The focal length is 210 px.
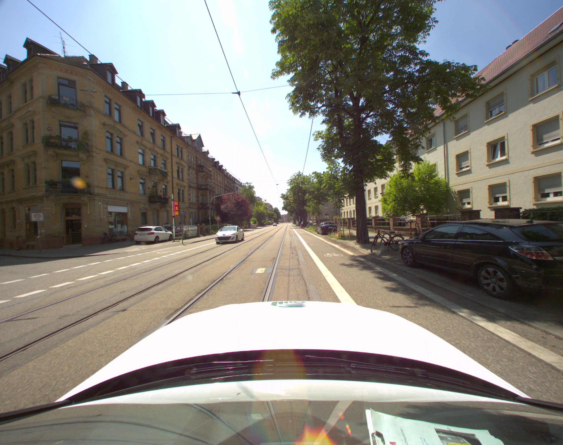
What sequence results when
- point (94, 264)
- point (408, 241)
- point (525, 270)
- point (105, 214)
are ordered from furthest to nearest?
point (105, 214) → point (94, 264) → point (408, 241) → point (525, 270)

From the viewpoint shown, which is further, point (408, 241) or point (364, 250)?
point (364, 250)

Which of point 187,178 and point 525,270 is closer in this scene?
point 525,270

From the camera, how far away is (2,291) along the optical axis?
17.2 ft

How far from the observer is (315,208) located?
104 feet

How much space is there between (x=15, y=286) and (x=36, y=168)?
64.0ft

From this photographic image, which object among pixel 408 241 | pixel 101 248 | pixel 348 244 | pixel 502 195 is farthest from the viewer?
pixel 101 248

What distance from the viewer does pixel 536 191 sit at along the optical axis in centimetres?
1229

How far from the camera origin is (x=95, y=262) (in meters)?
9.29

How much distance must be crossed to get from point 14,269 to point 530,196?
26.0 metres

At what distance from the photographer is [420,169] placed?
18.8 m

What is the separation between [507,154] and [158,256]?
2169cm

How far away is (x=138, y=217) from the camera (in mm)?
24790

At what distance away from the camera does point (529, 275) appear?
3422 mm

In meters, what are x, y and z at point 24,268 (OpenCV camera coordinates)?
(-10.49, 1.87, 8.46)

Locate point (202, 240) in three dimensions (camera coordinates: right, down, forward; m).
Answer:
(-7.82, 1.82, 19.79)

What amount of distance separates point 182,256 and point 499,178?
66.8 ft

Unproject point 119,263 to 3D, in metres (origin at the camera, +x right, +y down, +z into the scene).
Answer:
(-6.72, 1.69, 8.51)

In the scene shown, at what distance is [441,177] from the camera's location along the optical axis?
19.6 metres

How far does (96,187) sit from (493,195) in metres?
32.4

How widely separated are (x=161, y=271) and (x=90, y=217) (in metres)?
18.3

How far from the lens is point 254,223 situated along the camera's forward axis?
217ft

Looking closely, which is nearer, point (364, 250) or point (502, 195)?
point (364, 250)
